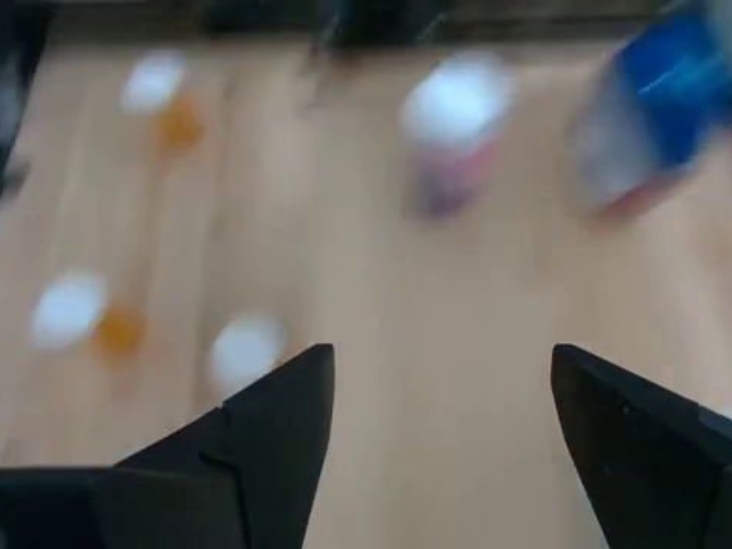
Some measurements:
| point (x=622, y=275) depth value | 41.8 centimetres |
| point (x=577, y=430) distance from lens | 9.1 centimetres |
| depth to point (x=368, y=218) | 45.3 centimetres |
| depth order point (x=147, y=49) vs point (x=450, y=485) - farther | point (x=147, y=49) |
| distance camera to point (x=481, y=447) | 37.0 centimetres |
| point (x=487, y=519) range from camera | 35.1 centimetres |
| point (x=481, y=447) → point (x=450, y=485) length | 3.6 centimetres |
